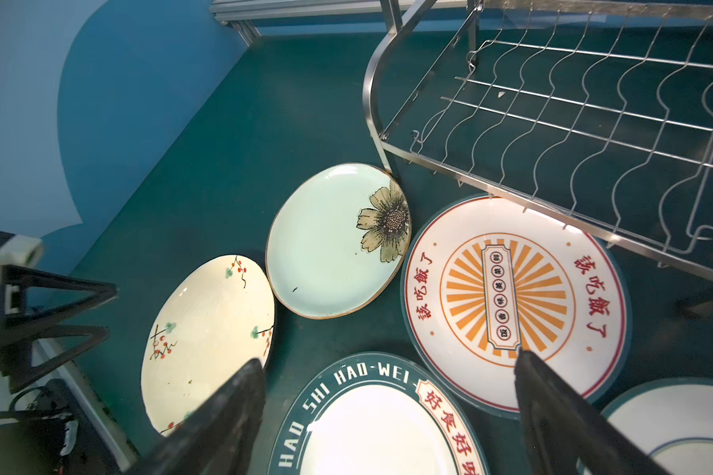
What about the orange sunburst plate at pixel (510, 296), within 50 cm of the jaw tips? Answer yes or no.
Yes
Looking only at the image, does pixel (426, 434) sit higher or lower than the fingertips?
Lower
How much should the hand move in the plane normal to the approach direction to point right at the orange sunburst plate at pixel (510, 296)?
13.1 cm to the right, 10.0 cm down
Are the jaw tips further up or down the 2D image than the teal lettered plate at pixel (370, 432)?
Up
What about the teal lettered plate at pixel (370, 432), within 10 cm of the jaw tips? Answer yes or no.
No
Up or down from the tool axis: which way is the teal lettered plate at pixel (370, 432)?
Down
